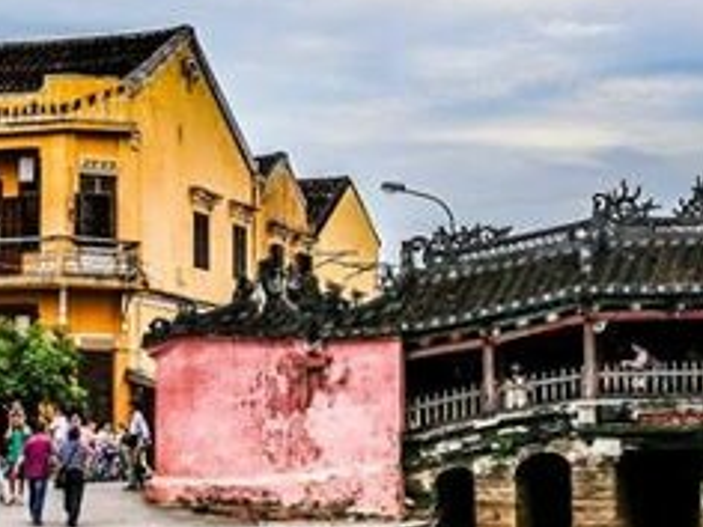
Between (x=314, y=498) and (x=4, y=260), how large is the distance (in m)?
11.5

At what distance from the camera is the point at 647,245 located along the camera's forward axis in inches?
1171

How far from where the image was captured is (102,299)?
39.2 metres

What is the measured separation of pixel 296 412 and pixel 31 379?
7487mm

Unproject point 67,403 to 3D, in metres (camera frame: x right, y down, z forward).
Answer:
(-4.85, 2.39, 36.55)

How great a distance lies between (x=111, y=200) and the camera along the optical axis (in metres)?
39.5

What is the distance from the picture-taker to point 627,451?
28.8 m

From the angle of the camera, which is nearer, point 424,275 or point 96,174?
point 424,275

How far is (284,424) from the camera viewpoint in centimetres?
3014

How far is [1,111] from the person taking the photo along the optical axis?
39.7m

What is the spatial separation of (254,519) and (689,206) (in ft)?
24.1

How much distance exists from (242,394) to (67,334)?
852 cm

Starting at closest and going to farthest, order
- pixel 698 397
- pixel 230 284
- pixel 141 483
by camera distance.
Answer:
pixel 698 397
pixel 141 483
pixel 230 284

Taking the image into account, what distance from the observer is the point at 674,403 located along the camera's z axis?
28.3 m

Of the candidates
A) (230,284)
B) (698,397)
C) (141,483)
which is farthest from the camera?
(230,284)

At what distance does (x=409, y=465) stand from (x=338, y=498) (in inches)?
44.1

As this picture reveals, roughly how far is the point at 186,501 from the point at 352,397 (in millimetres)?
2864

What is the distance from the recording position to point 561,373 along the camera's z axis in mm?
29594

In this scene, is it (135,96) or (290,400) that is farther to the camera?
(135,96)

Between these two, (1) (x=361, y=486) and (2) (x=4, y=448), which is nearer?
(1) (x=361, y=486)

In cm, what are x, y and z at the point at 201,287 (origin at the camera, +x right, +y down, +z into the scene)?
(-301, 48, 4296)

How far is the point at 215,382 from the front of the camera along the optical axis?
99.8ft

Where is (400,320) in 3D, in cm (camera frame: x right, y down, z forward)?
(68, 79, 3045)
